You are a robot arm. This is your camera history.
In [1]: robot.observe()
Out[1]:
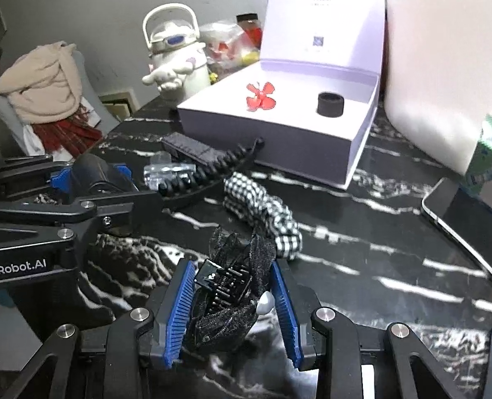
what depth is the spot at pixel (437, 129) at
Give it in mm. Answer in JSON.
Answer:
{"result_mm": 246}
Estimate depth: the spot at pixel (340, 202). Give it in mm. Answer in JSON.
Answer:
{"result_mm": 236}
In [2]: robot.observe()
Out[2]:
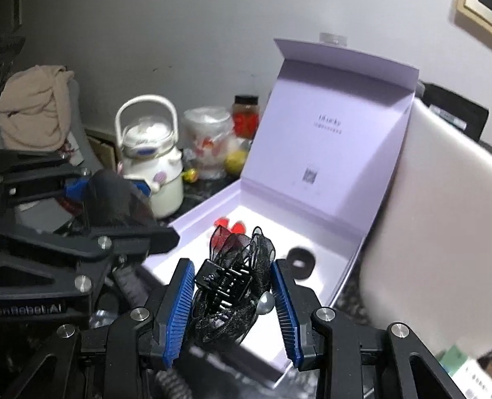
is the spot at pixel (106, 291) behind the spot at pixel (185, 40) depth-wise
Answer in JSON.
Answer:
{"result": false}
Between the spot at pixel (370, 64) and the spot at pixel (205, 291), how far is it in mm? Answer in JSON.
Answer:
{"result_mm": 354}
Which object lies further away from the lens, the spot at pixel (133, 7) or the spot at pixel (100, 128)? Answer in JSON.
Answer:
{"result": "spot at pixel (100, 128)"}
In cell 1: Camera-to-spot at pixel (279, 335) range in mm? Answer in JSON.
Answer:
{"result_mm": 157}
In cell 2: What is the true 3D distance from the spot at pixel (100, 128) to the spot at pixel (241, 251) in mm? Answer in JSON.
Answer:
{"result_mm": 1151}
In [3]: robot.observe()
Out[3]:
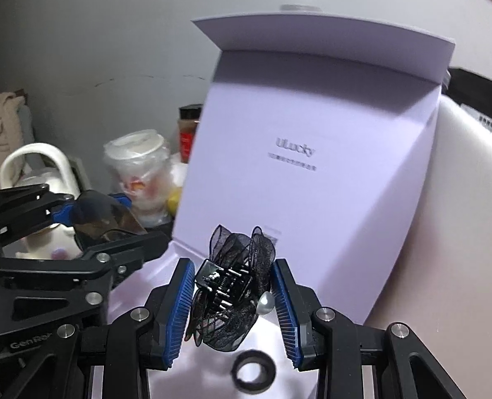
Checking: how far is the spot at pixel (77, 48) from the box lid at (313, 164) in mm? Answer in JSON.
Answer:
{"result_mm": 721}
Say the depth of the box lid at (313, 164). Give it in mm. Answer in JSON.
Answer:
{"result_mm": 206}
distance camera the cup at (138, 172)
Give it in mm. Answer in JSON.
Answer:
{"result_mm": 330}
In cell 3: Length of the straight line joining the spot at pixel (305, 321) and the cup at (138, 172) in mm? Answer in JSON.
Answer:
{"result_mm": 317}
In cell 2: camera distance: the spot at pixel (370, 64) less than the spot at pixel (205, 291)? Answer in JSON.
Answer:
{"result": false}
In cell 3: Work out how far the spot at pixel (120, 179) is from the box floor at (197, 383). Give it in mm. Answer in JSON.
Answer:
{"result_mm": 290}
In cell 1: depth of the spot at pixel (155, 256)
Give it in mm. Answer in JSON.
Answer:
{"result_mm": 217}
